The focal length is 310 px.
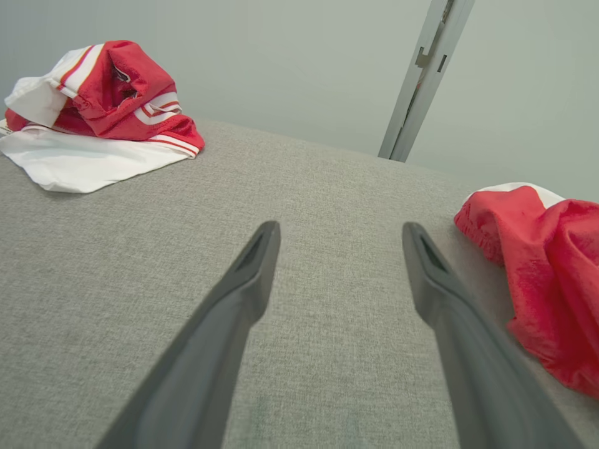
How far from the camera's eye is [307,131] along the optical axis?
712 millimetres

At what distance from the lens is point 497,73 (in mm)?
601

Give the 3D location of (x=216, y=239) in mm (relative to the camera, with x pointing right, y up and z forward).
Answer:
(-62, -11, 242)

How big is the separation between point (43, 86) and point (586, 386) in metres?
0.464

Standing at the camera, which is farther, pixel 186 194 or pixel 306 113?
pixel 306 113

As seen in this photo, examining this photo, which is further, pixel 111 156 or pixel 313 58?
pixel 313 58

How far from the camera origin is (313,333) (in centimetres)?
19.5

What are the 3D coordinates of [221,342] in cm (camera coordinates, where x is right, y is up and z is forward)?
(-1.7, -2.6, 6.9)

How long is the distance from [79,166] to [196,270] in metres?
0.163

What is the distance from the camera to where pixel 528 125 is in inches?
26.09

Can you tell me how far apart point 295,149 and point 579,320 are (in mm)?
328

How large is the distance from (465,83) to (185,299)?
70.3 cm

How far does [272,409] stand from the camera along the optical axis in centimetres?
16.2

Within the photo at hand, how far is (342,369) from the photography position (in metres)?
0.181

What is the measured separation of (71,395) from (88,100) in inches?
9.15

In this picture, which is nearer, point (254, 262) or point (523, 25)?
point (254, 262)

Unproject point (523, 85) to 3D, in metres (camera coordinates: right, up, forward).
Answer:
(0.499, 0.313, 0.610)

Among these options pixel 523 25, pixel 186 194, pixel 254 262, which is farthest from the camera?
pixel 523 25

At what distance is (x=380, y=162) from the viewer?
41.9cm

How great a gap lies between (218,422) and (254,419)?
0.359 feet

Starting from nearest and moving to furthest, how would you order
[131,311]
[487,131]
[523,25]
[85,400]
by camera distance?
[85,400] < [131,311] < [523,25] < [487,131]

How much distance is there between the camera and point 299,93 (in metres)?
0.660

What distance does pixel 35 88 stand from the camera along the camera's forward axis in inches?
10.13
